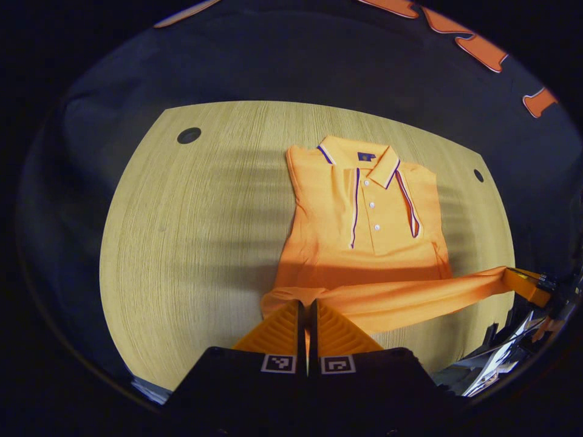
The pale wooden table at (192, 230) sits 11.1 inches from the camera.
Between the point at (183, 280) and the orange polo shirt at (371, 218), the one lying at greater depth is the orange polo shirt at (371, 218).
The camera is separated from the point at (270, 329) by 3.9 inches.
The camera sees the point at (228, 266) at a depth of 10.4 inches.
Of the point at (436, 249) and the point at (245, 88), the more distant from the viewpoint is the point at (245, 88).
From where the picture was taken, the point at (413, 90) is about 12.4 inches away.
Between the pale wooden table at (192, 230) and the orange polo shirt at (371, 218), the distance is 11.6 inches.
